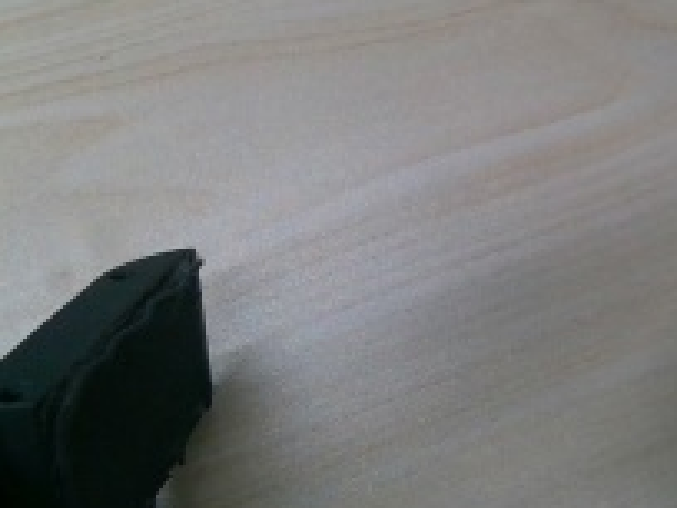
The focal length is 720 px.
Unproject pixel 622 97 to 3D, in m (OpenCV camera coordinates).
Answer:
(0.052, -0.029, 0.127)

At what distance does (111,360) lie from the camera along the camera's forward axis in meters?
0.071

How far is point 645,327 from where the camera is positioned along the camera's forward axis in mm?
105

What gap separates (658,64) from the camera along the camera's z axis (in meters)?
0.130

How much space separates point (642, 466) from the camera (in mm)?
95

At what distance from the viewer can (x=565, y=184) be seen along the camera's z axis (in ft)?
0.390

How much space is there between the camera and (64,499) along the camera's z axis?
0.064 m

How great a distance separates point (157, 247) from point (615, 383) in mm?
75

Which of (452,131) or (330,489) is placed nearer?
(330,489)

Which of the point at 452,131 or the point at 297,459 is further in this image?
the point at 452,131

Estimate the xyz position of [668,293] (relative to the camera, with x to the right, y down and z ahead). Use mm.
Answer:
(52, 6, 107)

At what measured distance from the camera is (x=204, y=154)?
0.423ft

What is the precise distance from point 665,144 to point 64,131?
107mm

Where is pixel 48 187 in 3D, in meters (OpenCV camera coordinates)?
(-0.049, -0.011, 0.129)

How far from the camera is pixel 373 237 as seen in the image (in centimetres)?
11.8

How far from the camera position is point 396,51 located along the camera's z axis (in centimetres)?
13.7

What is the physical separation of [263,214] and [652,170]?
67mm

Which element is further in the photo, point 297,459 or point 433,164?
point 433,164

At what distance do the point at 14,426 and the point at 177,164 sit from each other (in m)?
0.073
